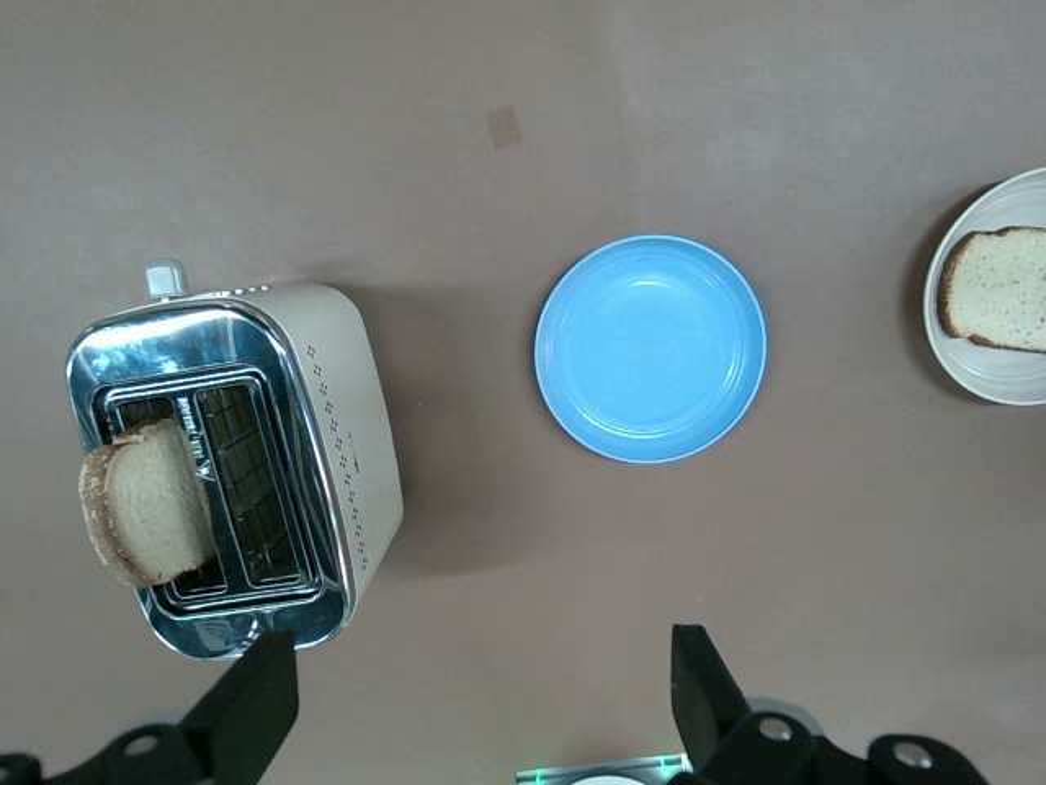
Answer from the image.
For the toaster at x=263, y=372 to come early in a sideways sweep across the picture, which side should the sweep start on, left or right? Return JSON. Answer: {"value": "left"}
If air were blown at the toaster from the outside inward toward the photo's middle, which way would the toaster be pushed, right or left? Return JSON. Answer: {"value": "right"}
